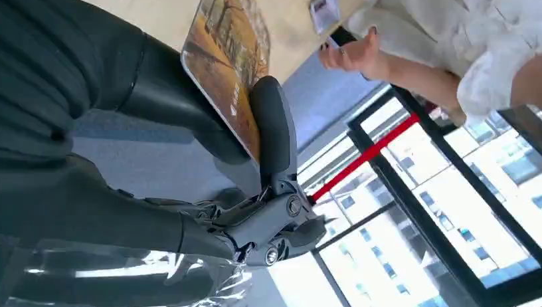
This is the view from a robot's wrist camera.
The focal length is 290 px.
| point x=505, y=22 distance from lens (centimetres) | 65 |
| point x=482, y=251 distance from viewpoint (centimetres) | 279 |
| camera-to-point x=437, y=32 distance (centimetres) | 73 |
| point x=482, y=251 ↔ point x=437, y=32 distance (centimetres) | 294 |
